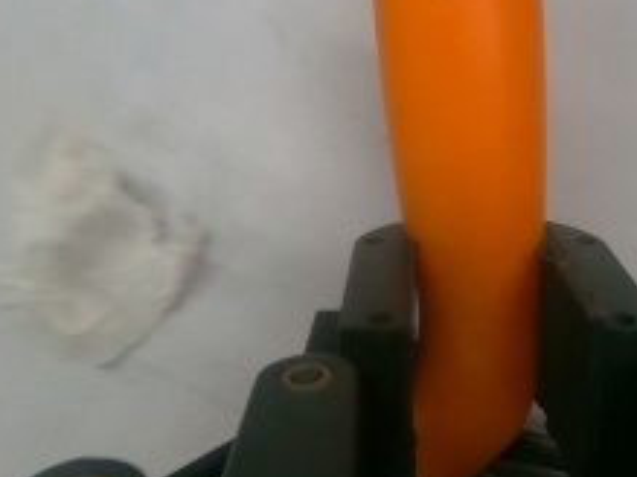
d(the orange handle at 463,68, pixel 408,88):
0.8 centimetres
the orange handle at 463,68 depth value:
8.0 centimetres
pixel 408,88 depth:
8.4 centimetres
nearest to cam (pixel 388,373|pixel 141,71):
pixel 388,373
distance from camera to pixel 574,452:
7.8 centimetres
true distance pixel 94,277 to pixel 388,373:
10.5 centimetres
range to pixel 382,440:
7.7 centimetres
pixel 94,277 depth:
16.0 centimetres
